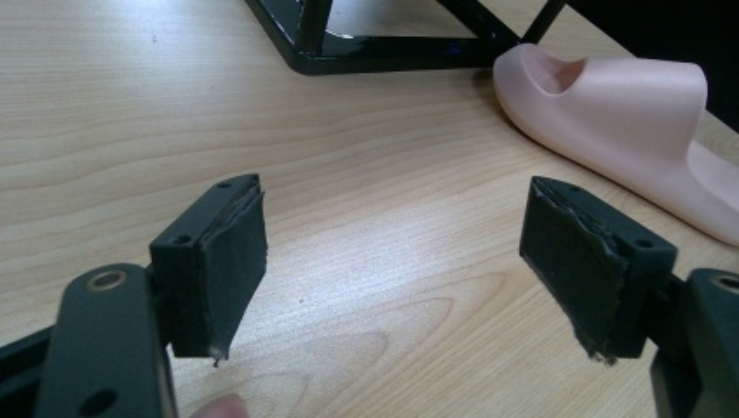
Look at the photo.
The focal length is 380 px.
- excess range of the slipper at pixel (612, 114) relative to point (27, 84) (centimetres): 9.0
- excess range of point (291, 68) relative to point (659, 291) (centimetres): 17.5
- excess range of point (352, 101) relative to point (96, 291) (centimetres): 18.2
